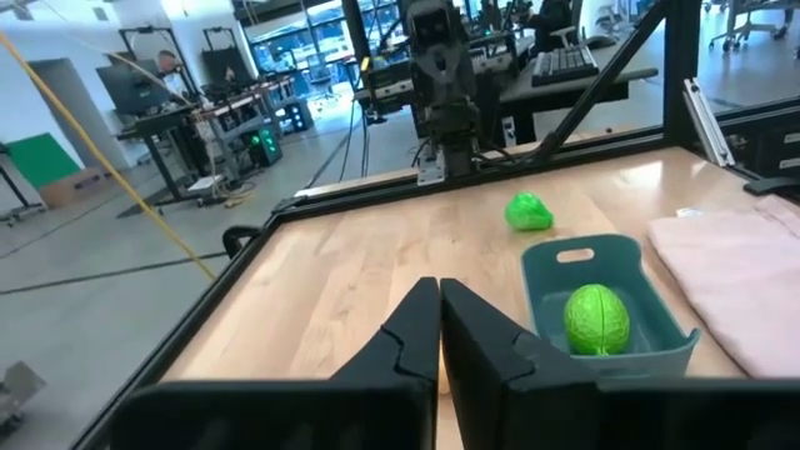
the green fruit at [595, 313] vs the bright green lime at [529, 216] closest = the green fruit
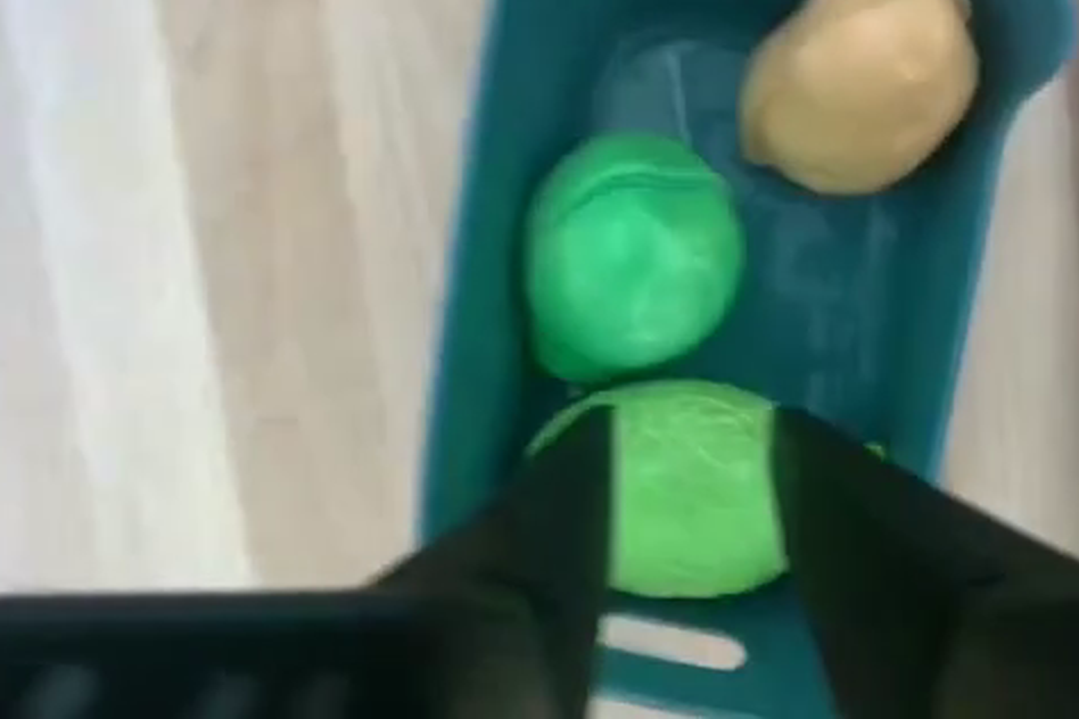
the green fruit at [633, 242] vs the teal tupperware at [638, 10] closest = the green fruit
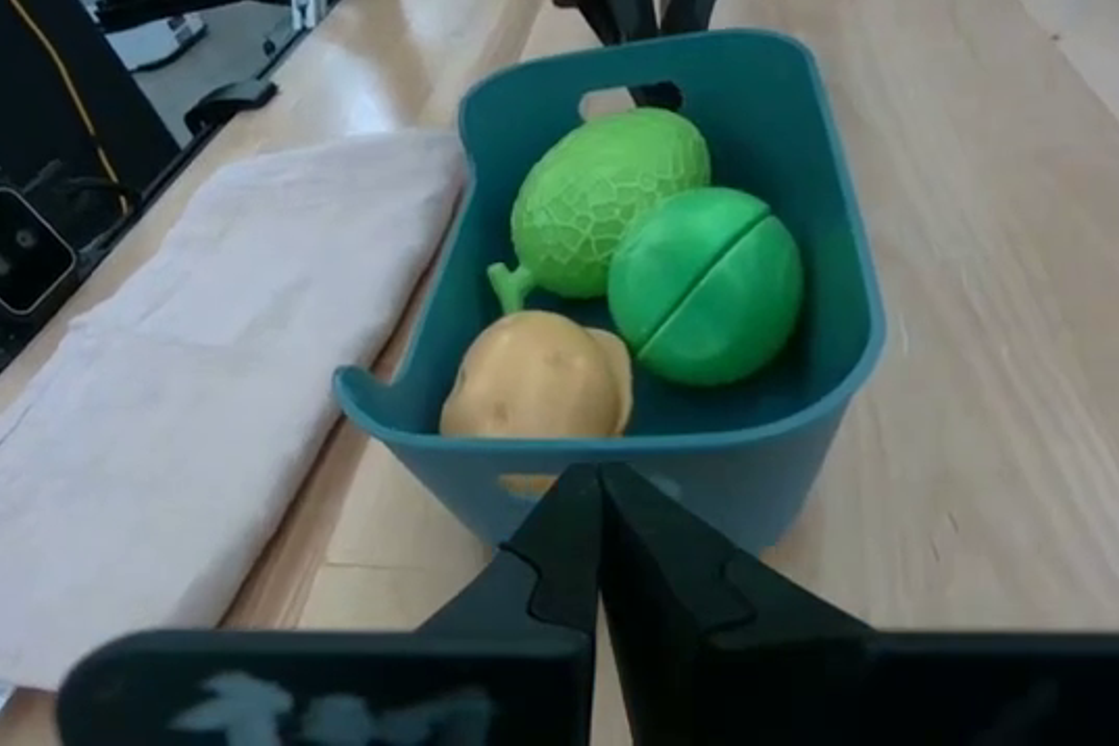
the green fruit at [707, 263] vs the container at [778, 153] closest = the green fruit
